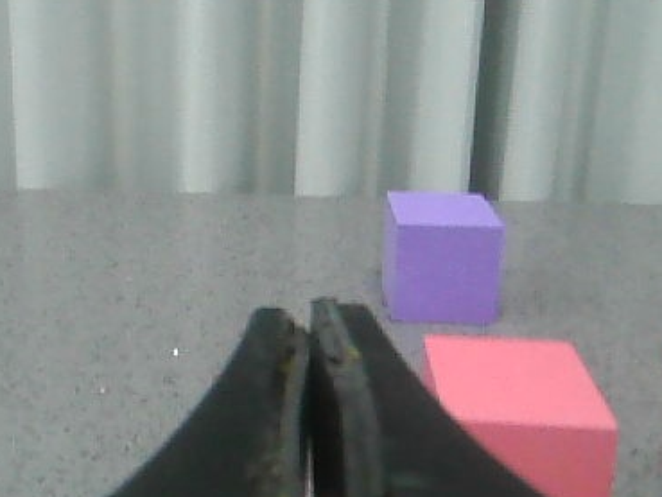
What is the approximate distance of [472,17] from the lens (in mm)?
691

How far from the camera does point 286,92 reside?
0.729 meters

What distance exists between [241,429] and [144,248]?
530 millimetres

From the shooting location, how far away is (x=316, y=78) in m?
0.700

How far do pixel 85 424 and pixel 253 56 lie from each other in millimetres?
402

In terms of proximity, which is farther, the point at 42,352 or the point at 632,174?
the point at 632,174

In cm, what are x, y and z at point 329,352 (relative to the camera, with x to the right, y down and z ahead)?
(0.0, 1.2, 10.7)

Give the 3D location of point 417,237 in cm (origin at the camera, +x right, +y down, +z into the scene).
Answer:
(4.8, -0.6, 49.6)

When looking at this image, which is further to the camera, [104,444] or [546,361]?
[104,444]

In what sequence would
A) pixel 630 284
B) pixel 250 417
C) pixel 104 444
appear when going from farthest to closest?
1. pixel 630 284
2. pixel 104 444
3. pixel 250 417

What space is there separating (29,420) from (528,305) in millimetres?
295

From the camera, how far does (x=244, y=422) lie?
89 mm

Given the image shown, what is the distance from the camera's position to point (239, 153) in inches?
29.21

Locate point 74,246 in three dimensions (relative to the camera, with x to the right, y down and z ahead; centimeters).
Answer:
(-17.6, -0.1, 60.1)

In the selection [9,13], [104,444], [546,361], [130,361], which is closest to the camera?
[546,361]

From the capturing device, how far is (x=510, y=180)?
0.754m

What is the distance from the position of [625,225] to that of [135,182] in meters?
0.405

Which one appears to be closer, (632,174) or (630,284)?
(630,284)

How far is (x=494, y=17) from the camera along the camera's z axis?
2.360 feet

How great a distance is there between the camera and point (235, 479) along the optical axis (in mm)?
77

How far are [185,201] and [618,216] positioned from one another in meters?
0.347

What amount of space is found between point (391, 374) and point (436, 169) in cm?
65.3

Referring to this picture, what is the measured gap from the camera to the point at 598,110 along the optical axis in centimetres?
76.2
